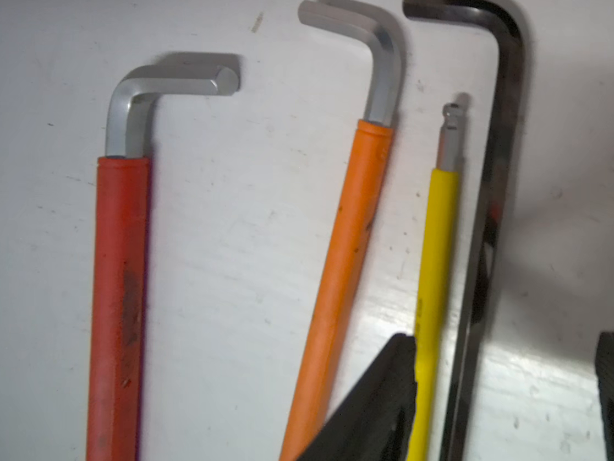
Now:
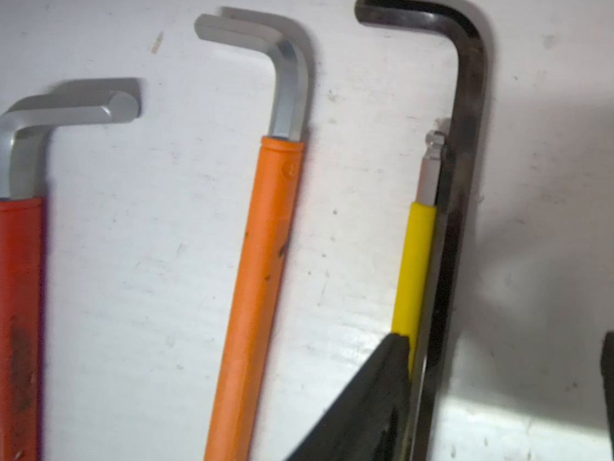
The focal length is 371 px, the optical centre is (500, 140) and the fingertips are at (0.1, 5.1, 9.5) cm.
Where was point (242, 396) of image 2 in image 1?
[328, 353]
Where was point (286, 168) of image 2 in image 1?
[378, 151]
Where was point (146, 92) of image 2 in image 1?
[245, 68]
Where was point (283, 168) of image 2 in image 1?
[376, 150]
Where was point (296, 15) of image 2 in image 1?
[388, 5]
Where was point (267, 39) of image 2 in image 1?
[365, 28]
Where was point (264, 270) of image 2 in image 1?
[353, 243]
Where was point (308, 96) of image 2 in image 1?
[399, 85]
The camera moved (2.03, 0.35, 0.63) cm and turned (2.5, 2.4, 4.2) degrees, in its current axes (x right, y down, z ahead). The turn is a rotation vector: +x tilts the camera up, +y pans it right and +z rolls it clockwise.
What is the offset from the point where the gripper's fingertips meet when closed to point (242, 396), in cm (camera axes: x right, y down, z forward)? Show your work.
Same point in image 1: (328, 353)
Lens distortion: small
Without the rotation = (328, 353) rotated by (-2.5, -2.4, -4.2) degrees = (321, 393)
Disparity in x = 321 − 242 = 79 px
Pixels from centre = 321 − 500 = -179 px
Depth = (focal length × move right − pixels from centre × move ahead) / disparity = (371 × 2.03 − (-179) × 0.63) / 79 = (753.13 − (-112.77)) / 79 = 865.9 / 79 = 11.0 cm
Right of the camera ≈ -7.7 cm
Down from the camera ≈ 7.1 cm
From the fingertips = (right, down, depth) − fingertips = (-7.7, 7.1, 11.0) − (0.1, 5.1, 9.5) = (-7.8, 2.0, 1.5) cm
Is that point where the fingertips would close? no
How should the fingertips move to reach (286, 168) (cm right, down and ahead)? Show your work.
Same point in image 1: (378, 151)
Lens distortion: small
Without the rotation = (378, 151) rotated by (-2.5, -2.4, -4.2) degrees = (362, 177)
Disparity in x = 362 − 286 = 76 px
Pixels from centre = 362 − 500 = -138 px
Depth = (focal length × move right − pixels from centre × move ahead) / disparity = (371 × 2.03 − (-138) × 0.63) / 76 = (753.13 − (-86.94)) / 76 = 840.07 / 76 = 11.1 cm
Right of the camera = (x − centre x) × depth / focal length = (286 − 500) × 11.1 / 371 = -6.4 cm
Down from the camera = (y − centre y) × depth / focal length = (168 − 140) × 11.1 / 371 = 0.8 cm
From the fingertips = (right, down, depth) − fingertips = (-6.4, 0.8, 11.1) − (0.1, 5.1, 9.5) = (-6.5, -4.3, 1.6) cm
Is that point where the fingertips would close? no
